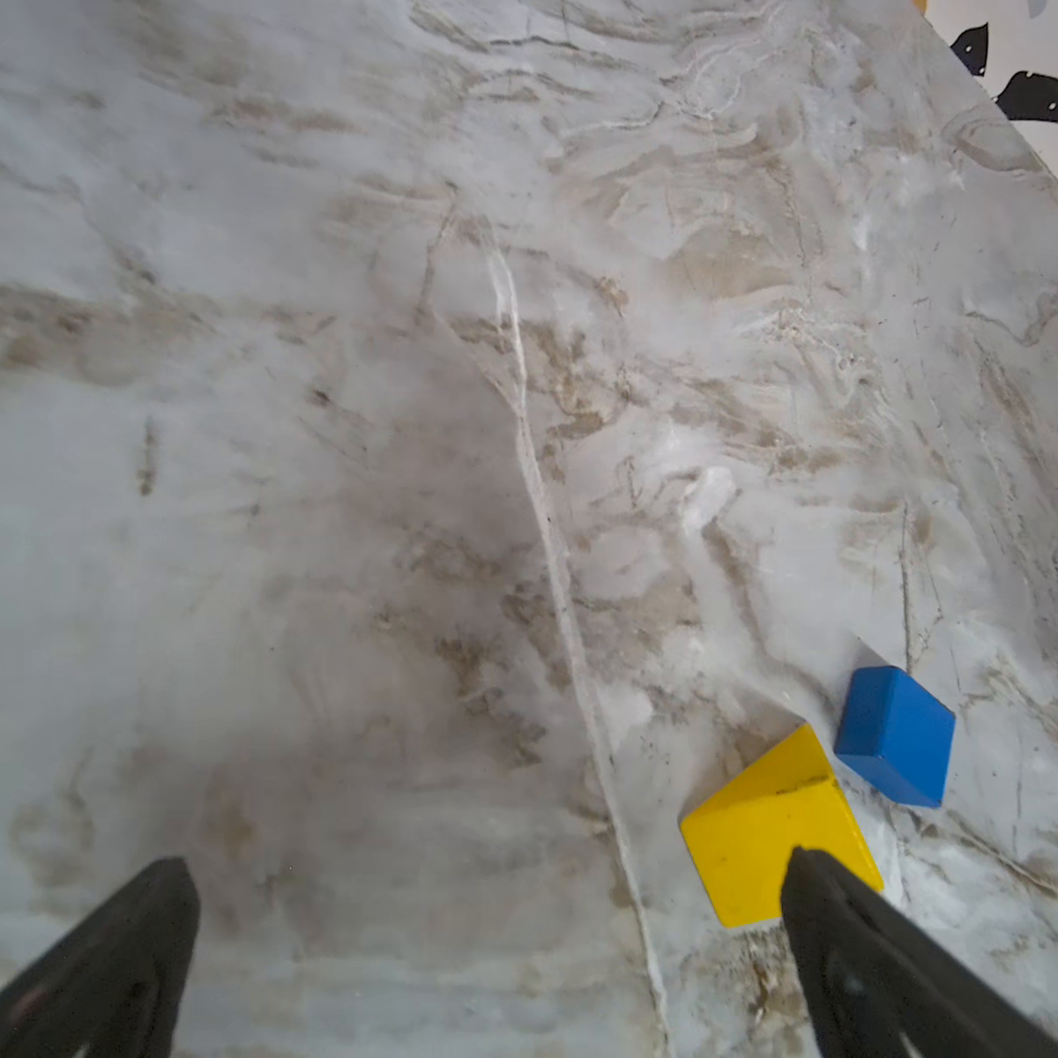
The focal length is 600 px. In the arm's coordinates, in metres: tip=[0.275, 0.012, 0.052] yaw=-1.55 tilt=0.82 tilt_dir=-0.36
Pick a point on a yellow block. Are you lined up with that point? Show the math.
Yellow block: at (771, 825)
Going straight down, the gripper lands at: (409, 853)
Gap right in the picture: about 0.092 m
Gap up in the picture: about 0.003 m
Picture right, in the arm's axes = (cos(yaw), sin(yaw)) = (cos(-1.55), sin(-1.55)) = (0.021, -1.000)
Picture up, in the arm's axes = (-sin(yaw), cos(yaw)) = (1.000, 0.021)
Move = gap right * picture right + gap up * picture up = 0.092 * (0.021, -1.000) + 0.003 * (1.000, 0.021) = (0.005, -0.092) m
New position = tip + move = (0.275, 0.012) + (0.005, -0.092) = (0.280, -0.080) m
Distance to move = sqrt(0.005^2 + (-0.092)^2) = 0.092 m
Lined up (within 0.02 m)? 0.092 >= 0.02, so no
